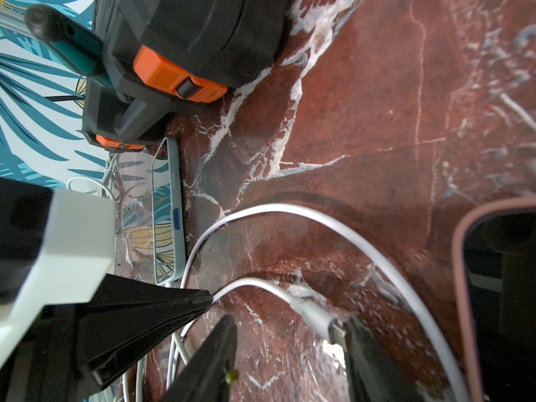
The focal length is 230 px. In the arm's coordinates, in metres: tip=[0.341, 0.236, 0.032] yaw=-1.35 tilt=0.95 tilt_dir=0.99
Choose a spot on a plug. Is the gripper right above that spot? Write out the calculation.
Plug: pixel (314, 315)
Where the gripper would land: (313, 317)
Error right in the picture ≈ 0.000 m
Error up in the picture ≈ 0.001 m
Picture right, in the arm's axes = (cos(yaw), sin(yaw)) = (cos(-1.35), sin(-1.35)) = (0.219, -0.976)
Picture up, in the arm's axes = (-sin(yaw), cos(yaw)) = (0.976, 0.219)
Move = error right * picture right + error up * picture up = 0.000 * (0.219, -0.976) + 0.001 * (0.976, 0.219) = (0.001, 0.000) m
Goal = tip + move = (0.341, 0.236) + (0.001, 0.000) = (0.342, 0.236) m
Distance to move = sqrt(0.001^2 + 0.000^2) = 0.001 m
Lined up (within 0.02 m)? 0.001 < 0.02, so yes
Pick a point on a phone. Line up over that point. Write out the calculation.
Phone: pixel (172, 208)
Where the gripper would land: (313, 317)
Error right in the picture ≈ -0.176 m
Error up in the picture ≈ 0.061 m
Picture right, in the arm's axes = (cos(yaw), sin(yaw)) = (cos(-1.35), sin(-1.35)) = (0.219, -0.976)
Picture up, in the arm's axes = (-sin(yaw), cos(yaw)) = (0.976, 0.219)
Move = error right * picture right + error up * picture up = -0.176 * (0.219, -0.976) + 0.061 * (0.976, 0.219) = (0.021, 0.185) m
Goal = tip + move = (0.341, 0.236) + (0.021, 0.185) = (0.362, 0.421) m
Distance to move = sqrt(0.021^2 + 0.185^2) = 0.186 m
Lined up already (within 0.02 m)? 0.186 >= 0.02, so no
